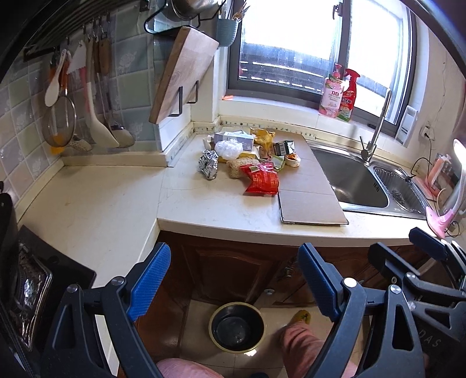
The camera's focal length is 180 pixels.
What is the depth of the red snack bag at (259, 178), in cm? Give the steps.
Actual span ≈ 7.0 cm
Endpoints: (258, 164), (261, 194)
Span in pixels = sqrt((261 - 258)^2 + (194 - 164)^2) = 30 px
Depth = focal length * actual span / span in pixels = 180 * 7.0 / 30 = 42.0 cm
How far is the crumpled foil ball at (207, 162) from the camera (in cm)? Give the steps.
Actual span ≈ 7.1 cm
Endpoints: (206, 178), (209, 150)
Span in pixels = sqrt((209 - 206)^2 + (178 - 150)^2) = 28 px
Depth = focal length * actual span / span in pixels = 180 * 7.1 / 28 = 45.6 cm
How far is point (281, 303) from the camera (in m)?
0.772
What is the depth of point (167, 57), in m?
0.290
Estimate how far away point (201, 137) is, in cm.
62.4
